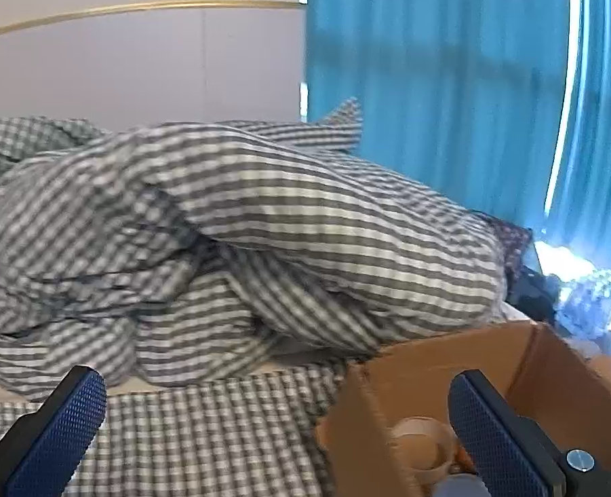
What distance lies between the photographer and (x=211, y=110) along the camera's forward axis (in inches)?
50.15

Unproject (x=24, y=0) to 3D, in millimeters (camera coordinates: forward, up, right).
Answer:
(893, 764, -838)

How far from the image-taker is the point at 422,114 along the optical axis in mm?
1647

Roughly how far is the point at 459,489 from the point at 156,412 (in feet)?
1.255

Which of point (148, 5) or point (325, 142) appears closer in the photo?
point (325, 142)

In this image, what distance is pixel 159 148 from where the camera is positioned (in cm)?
42.5

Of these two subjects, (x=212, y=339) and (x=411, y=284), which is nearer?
(x=411, y=284)

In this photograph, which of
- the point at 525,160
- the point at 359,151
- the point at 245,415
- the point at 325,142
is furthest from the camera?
the point at 525,160

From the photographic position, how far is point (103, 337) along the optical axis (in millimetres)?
508

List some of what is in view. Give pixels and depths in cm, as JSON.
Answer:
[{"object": "box", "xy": [373, 459], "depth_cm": 32.1}, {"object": "rumpled checked duvet", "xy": [129, 255], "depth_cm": 48.3}]

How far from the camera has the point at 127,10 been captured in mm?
1041

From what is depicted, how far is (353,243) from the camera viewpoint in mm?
415

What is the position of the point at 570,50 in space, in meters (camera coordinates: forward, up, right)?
(1.758, 1.065, 1.461)

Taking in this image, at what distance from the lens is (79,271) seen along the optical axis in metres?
0.458

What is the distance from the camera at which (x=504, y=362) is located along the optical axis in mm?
464

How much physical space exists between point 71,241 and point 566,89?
238.2cm

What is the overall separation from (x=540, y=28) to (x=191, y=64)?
5.503 feet

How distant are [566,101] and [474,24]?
0.801 m
